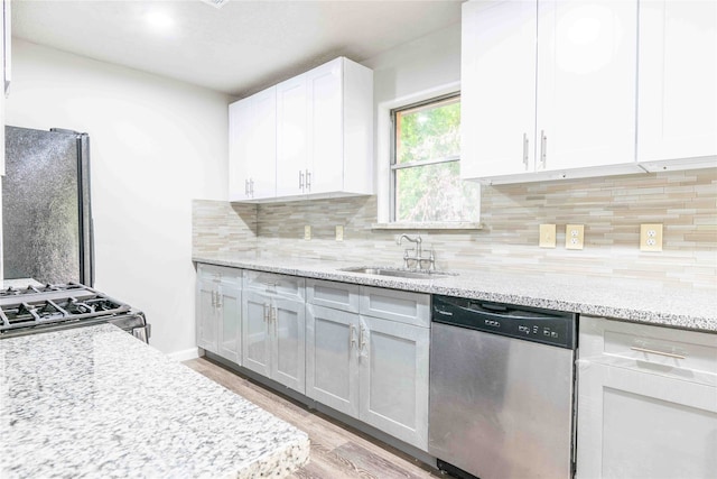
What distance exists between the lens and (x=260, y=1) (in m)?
2.27

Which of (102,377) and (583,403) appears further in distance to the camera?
(583,403)

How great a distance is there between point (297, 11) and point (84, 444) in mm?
2428

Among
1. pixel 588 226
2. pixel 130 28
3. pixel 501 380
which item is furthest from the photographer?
pixel 130 28

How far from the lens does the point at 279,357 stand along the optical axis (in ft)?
8.91

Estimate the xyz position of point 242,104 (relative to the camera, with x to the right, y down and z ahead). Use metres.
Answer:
(-1.02, -1.18, 3.55)

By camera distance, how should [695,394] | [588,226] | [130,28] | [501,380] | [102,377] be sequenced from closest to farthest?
[102,377]
[695,394]
[501,380]
[588,226]
[130,28]

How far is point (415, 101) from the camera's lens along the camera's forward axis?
2.79 metres

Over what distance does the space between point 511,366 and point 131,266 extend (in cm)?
292

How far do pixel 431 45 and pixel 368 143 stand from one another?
75 centimetres

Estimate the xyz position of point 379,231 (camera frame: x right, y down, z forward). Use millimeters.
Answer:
(151, -57, 2949)

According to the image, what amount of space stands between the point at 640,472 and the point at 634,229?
1.04m

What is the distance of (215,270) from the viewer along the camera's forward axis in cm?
337

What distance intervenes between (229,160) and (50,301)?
2597 millimetres

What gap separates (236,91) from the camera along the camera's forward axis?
3768mm

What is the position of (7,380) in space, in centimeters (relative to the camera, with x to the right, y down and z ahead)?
(-66, 27, 76)

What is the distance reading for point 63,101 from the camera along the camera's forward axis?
9.47 feet

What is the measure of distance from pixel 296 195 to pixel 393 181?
0.76m

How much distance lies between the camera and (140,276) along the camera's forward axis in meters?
3.28

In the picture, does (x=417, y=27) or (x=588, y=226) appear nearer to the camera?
(x=588, y=226)

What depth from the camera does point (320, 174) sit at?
2887mm

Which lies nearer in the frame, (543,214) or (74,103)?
(543,214)

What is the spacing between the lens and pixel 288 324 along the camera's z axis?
2635mm
